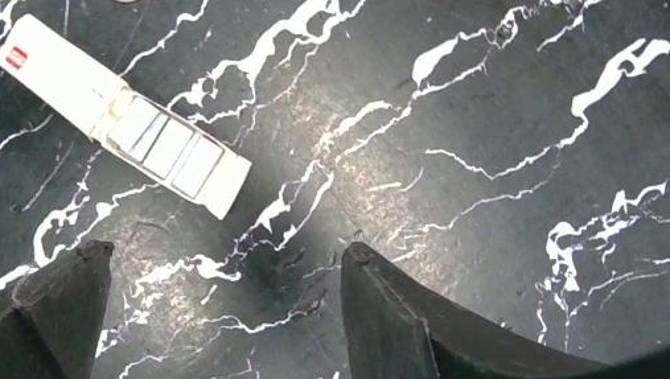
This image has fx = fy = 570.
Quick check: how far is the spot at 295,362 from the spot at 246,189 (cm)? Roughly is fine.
8 cm

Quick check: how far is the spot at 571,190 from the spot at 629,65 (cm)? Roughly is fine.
6 cm

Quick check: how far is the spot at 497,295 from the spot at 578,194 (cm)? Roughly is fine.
6 cm

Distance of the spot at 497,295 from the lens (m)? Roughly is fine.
0.27 m

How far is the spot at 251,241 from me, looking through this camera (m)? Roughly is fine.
0.26 m

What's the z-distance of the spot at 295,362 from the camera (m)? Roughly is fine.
0.27 m

